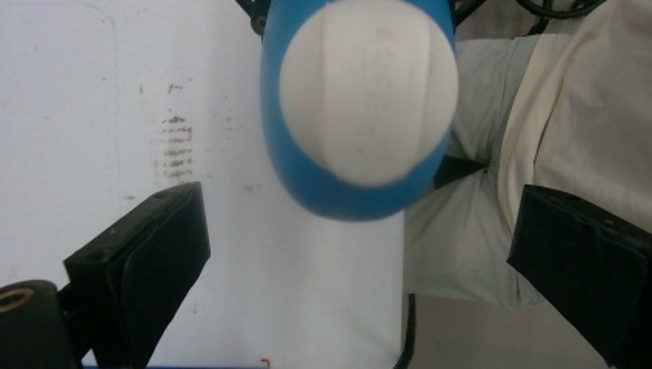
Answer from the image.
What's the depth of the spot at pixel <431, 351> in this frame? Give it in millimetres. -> 1028
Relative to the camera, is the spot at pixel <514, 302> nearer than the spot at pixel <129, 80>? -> No.
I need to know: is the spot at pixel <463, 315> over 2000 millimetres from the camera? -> No.
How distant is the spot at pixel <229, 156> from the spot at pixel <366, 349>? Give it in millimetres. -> 254
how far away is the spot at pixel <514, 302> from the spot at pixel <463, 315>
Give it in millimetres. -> 588
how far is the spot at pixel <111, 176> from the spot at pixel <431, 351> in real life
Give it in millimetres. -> 1020
